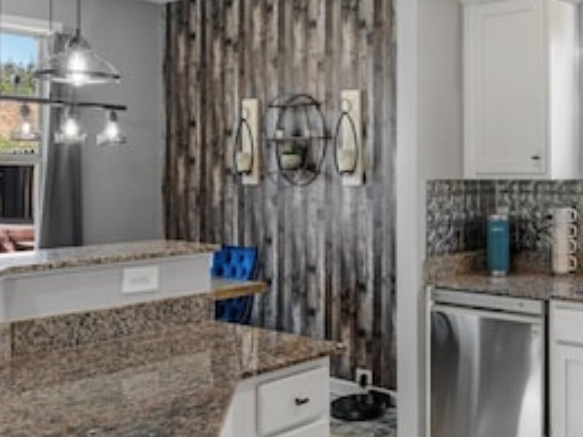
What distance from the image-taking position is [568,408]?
10.5 feet

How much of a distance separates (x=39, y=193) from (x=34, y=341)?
3530 mm

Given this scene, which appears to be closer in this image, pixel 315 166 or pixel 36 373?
pixel 36 373

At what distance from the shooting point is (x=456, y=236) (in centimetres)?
393

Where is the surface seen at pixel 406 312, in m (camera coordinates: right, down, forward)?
(0.59, 0.47, 3.77)

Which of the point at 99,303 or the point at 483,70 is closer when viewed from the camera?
the point at 99,303

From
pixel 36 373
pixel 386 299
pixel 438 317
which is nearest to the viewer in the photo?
pixel 36 373

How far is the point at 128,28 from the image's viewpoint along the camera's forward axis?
20.5ft

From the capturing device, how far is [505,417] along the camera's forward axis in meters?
3.42

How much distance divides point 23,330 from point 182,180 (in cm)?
389

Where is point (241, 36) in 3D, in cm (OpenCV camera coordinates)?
(-36, -137, 575)

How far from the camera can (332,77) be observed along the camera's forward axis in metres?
5.09

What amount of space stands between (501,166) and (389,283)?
1367 mm

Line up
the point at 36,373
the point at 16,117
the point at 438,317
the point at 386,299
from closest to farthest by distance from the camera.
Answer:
the point at 36,373 < the point at 438,317 < the point at 386,299 < the point at 16,117

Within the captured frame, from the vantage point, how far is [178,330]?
276 centimetres

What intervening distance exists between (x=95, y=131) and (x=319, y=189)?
6.26 ft

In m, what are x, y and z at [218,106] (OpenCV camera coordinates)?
(-0.53, -0.87, 5.95)

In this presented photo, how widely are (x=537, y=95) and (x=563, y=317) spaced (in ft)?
3.65

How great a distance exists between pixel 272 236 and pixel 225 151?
815 millimetres

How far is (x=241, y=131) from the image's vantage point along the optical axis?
569 cm

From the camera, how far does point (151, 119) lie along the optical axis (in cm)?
643

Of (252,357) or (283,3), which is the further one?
(283,3)

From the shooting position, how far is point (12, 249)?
19.1 feet
